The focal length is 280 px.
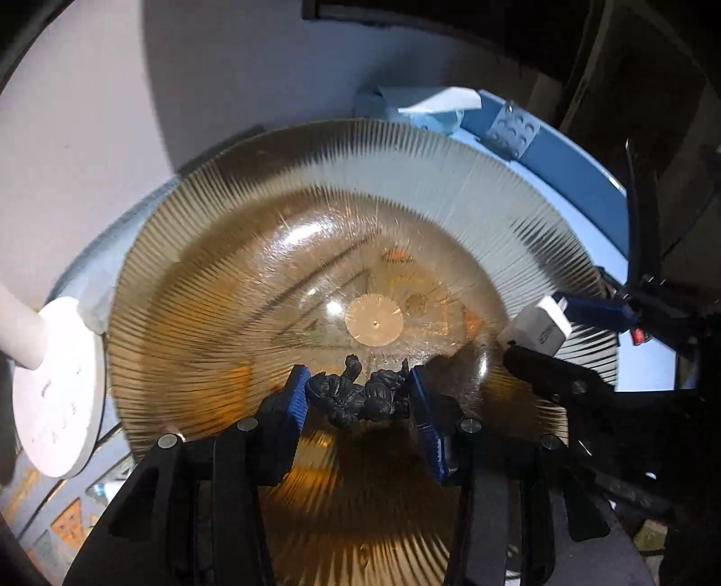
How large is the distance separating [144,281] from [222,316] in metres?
0.06

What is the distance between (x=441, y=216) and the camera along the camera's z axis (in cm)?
22.0

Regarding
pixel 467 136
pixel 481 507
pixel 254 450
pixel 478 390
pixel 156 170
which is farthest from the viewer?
pixel 467 136

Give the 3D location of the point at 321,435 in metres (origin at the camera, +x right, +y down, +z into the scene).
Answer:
(-0.020, 0.075, 0.141)

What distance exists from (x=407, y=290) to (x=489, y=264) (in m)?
0.08

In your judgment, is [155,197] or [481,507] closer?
[481,507]

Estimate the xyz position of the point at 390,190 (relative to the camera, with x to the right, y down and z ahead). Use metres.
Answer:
(0.028, -0.095, 0.222)

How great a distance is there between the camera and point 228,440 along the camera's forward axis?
67 mm

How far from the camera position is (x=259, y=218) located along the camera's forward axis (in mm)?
185

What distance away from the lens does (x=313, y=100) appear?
0.831ft

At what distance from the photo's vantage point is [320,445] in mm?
138

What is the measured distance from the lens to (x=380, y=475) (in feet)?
0.43

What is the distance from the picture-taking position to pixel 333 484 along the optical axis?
0.414ft

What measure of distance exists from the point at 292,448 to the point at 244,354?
0.09 m

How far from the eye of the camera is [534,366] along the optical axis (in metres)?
0.10

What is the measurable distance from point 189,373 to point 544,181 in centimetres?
47.7

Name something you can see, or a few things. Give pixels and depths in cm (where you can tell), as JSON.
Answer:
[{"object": "amber glass plate", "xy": [280, 252]}, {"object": "small black figurine", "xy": [360, 397], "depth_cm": 12.5}]
